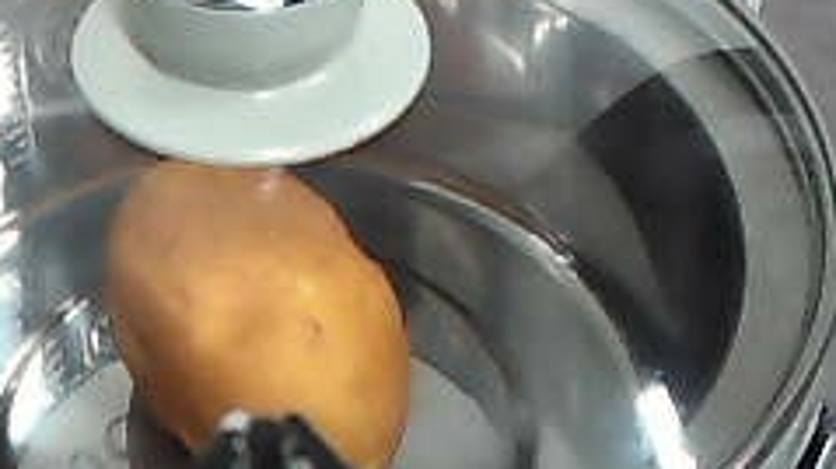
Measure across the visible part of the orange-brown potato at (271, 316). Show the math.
Real size ≈ 6.9 cm
Edge pixels: (109, 284), (407, 343)
Apparent size = √((407 - 109)² + (343 - 284)²) = 304 px
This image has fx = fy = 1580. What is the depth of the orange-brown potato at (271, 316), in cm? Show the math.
Distance = focal length × real size / apparent size = 1580 × 6.9 / 304 = 35.9 cm
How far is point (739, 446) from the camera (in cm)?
27.7
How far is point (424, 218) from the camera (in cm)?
42.0
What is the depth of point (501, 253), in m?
0.417
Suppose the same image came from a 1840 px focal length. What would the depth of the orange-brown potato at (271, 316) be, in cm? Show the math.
Distance = focal length × real size / apparent size = 1840 × 6.9 / 304 = 41.8 cm
